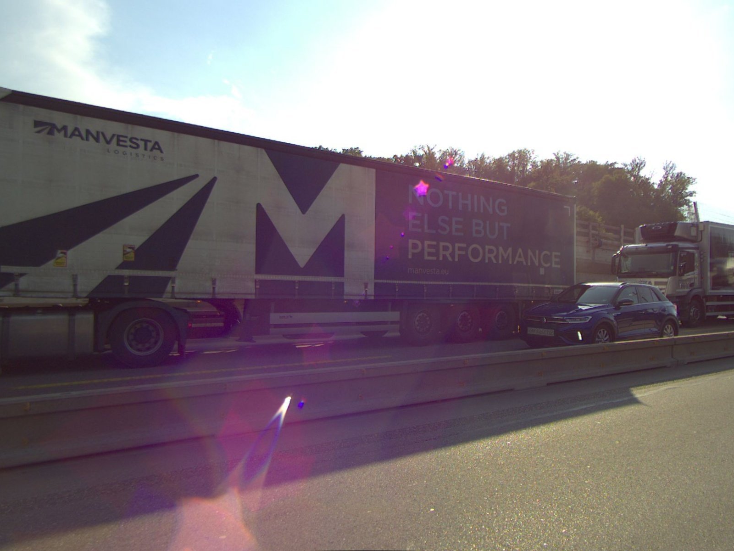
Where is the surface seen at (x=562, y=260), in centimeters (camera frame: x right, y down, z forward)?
(568, -42, 1311)

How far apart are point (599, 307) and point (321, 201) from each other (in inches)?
240

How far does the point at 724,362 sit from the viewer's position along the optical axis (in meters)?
8.49

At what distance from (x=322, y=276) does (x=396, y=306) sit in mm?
2119

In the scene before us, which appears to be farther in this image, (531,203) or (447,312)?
(531,203)

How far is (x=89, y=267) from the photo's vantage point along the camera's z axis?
706 centimetres

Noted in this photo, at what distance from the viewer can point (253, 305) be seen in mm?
8672

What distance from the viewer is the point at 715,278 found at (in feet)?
56.5

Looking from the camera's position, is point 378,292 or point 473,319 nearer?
point 378,292

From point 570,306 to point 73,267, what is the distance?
30.2 ft

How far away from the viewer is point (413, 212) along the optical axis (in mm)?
10368

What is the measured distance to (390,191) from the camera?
10027 mm

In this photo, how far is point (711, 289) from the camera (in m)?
17.1

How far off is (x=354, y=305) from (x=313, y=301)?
1.04 meters

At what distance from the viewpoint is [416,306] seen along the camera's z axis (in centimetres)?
1038

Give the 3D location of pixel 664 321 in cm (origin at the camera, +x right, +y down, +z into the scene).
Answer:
(686, 102, 1040)

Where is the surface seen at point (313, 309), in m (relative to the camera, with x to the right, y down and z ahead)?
(-1.15, 0.69, 9.58)

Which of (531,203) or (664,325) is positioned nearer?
(664,325)

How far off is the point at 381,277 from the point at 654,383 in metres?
5.31

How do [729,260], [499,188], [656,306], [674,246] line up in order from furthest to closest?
1. [729,260]
2. [674,246]
3. [499,188]
4. [656,306]

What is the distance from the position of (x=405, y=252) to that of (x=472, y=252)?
2.05 metres

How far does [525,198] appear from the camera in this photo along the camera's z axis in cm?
1232

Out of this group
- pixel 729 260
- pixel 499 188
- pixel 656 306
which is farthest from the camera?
pixel 729 260
